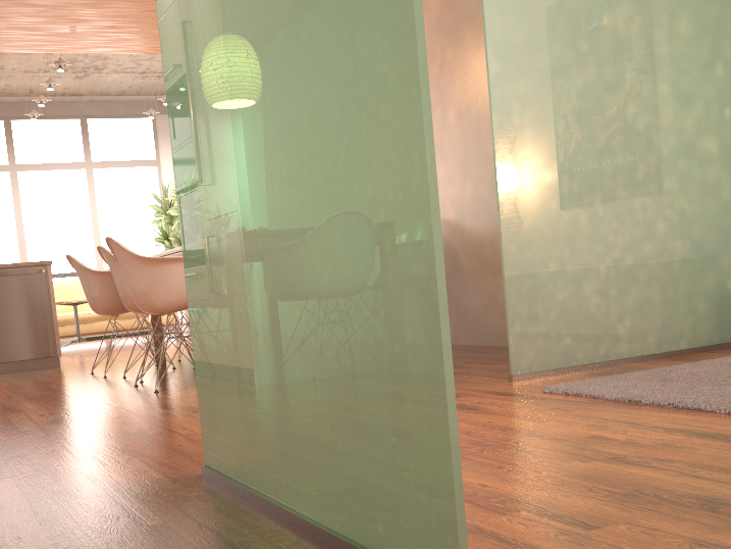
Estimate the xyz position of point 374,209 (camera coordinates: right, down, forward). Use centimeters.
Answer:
(1, -10, 142)

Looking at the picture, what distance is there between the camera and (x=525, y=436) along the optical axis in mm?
2617

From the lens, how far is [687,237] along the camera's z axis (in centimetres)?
434

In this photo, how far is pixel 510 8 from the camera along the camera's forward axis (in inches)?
155

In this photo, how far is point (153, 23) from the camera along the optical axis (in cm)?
770

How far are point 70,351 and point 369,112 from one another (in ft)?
30.1

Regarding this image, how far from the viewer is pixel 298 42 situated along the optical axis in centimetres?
163

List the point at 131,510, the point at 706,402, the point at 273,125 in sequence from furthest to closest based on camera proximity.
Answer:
the point at 706,402, the point at 131,510, the point at 273,125

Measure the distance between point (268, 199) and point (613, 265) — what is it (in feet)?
8.72

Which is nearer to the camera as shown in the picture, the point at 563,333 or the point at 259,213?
the point at 259,213

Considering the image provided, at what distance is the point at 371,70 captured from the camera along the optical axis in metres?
1.40

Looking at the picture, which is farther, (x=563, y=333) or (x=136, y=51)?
(x=136, y=51)

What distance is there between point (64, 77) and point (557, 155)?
355 inches

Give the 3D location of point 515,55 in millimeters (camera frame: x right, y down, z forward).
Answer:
(628, -915, 3941)

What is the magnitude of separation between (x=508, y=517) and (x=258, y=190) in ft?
2.74

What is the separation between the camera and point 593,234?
409 centimetres

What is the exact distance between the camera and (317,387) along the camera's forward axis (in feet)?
5.53

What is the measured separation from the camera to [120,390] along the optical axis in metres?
5.01

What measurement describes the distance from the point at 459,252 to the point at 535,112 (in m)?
2.10

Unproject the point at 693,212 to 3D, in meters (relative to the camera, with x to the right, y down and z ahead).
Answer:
(1.53, -0.28, 4.36)

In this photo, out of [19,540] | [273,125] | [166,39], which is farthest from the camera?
[166,39]

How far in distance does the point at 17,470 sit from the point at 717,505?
2040 millimetres

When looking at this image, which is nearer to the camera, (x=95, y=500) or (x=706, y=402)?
(x=95, y=500)
